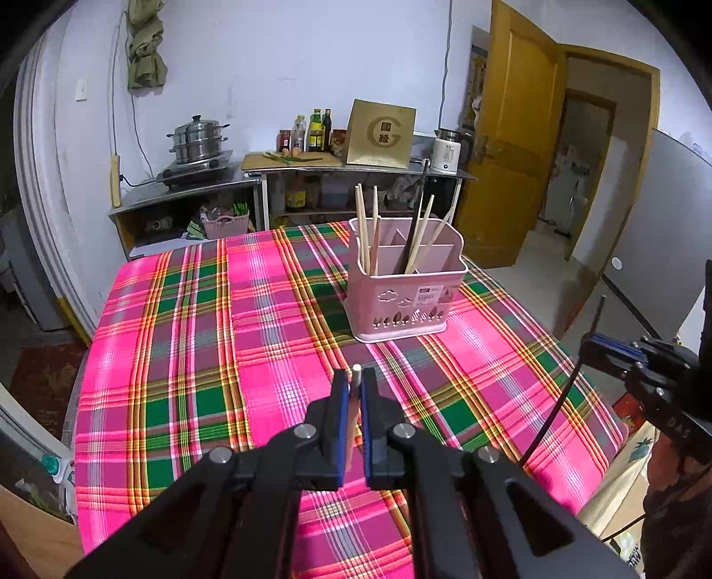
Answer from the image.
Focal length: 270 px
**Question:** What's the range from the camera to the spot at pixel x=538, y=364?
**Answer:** 35.8 cm

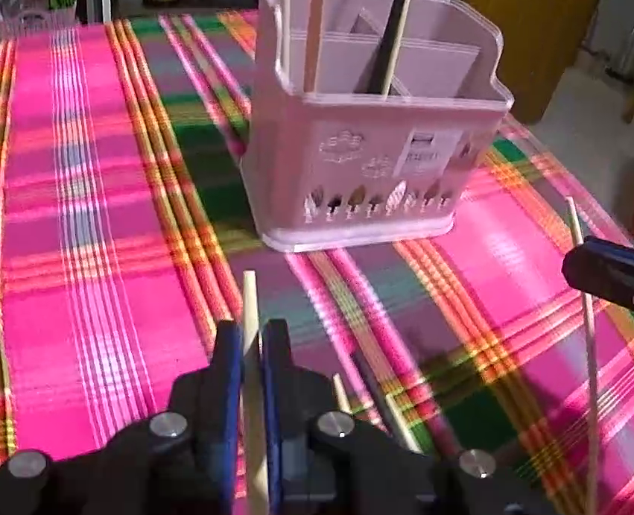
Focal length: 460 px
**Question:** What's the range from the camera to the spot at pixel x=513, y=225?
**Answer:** 35.2 cm

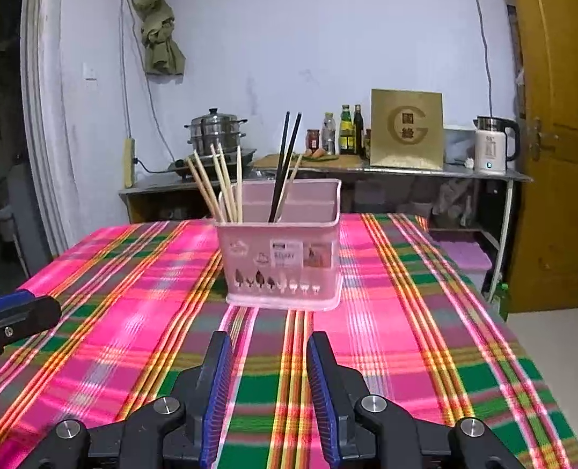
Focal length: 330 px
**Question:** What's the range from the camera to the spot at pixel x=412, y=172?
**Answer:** 119.1 cm

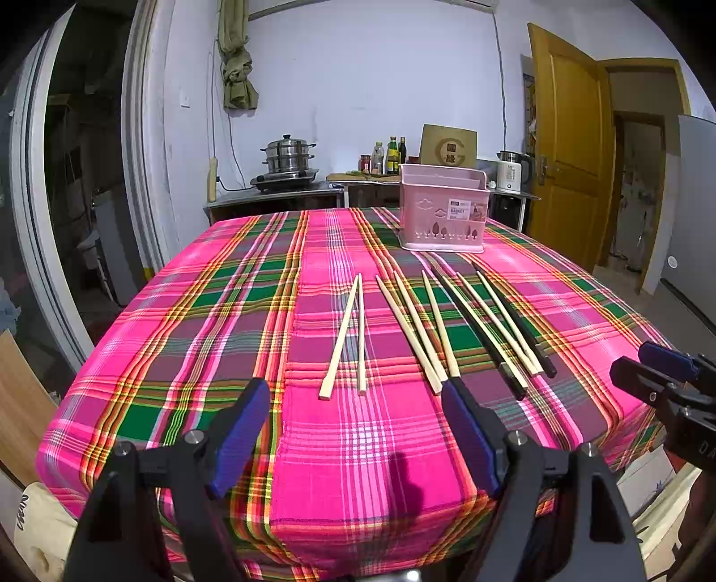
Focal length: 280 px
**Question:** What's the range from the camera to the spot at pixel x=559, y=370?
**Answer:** 19.2 cm

